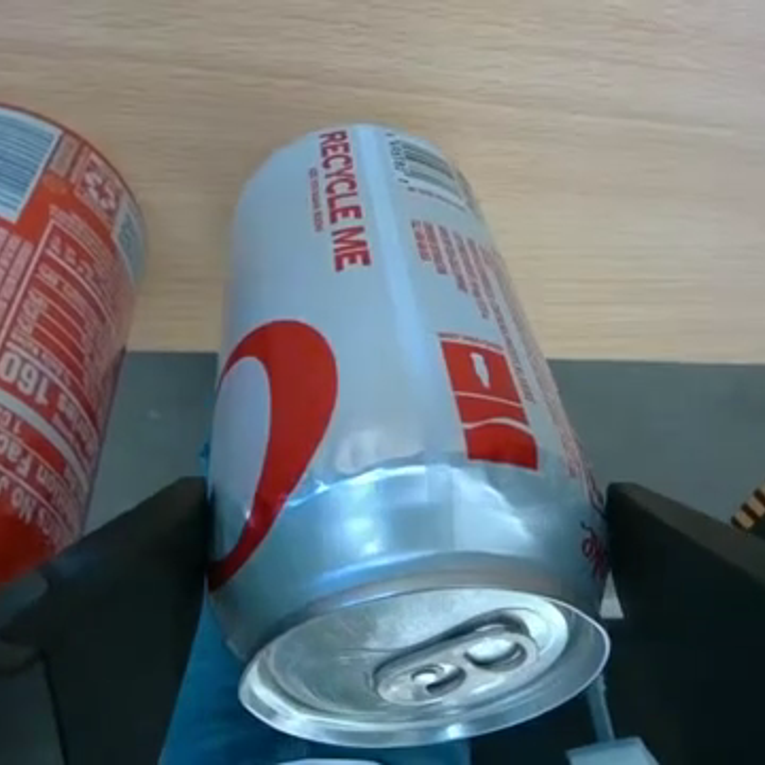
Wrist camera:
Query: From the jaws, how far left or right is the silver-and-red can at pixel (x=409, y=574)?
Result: Measured sideways from the fingers, the position of the silver-and-red can at pixel (x=409, y=574) is 0.2 cm left.
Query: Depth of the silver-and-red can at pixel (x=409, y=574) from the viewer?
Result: The z-distance from the camera to the silver-and-red can at pixel (x=409, y=574) is 8.6 cm.
